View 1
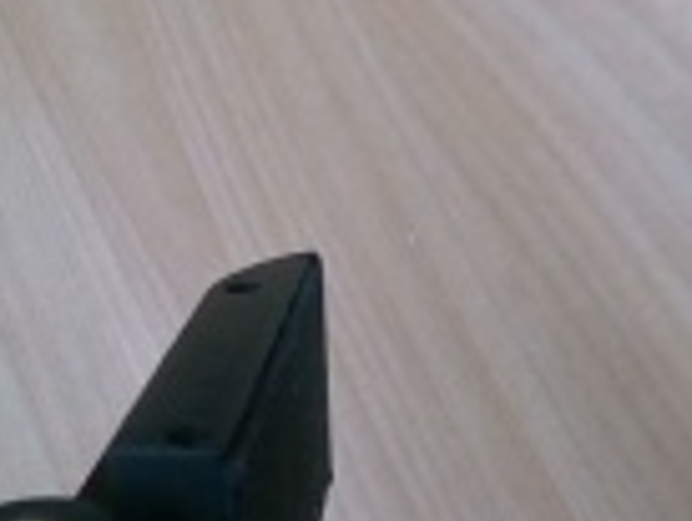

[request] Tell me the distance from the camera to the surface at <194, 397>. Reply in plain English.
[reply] The camera sees the surface at <194, 397> at a depth of 8.3 cm.
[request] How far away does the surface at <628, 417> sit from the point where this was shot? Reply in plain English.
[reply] Seen from the camera, the surface at <628, 417> lies at a depth of 18.1 cm.
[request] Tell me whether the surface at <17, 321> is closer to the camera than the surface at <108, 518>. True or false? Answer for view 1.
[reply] false
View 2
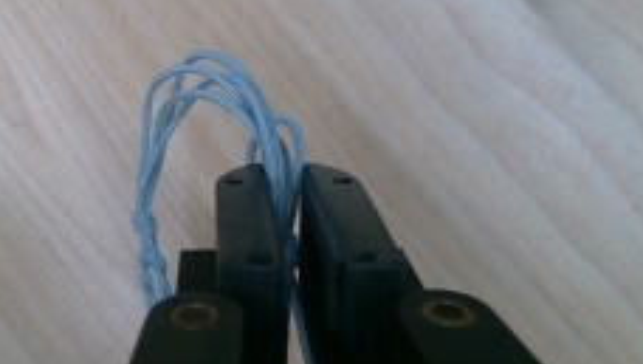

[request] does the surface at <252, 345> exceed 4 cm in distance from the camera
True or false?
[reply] true
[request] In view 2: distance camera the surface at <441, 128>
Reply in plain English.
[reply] The image puts the surface at <441, 128> at a depth of 16.5 cm.
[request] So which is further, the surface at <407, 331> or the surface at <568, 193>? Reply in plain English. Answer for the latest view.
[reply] Given the surface at <407, 331> and the surface at <568, 193>, the farther one from the lens is the surface at <568, 193>.
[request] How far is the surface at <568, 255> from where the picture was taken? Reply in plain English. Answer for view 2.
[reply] The surface at <568, 255> has a depth from the camera of 16.9 cm.
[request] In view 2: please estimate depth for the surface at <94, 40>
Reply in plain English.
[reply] The distance from the camera to the surface at <94, 40> is 15.6 cm.
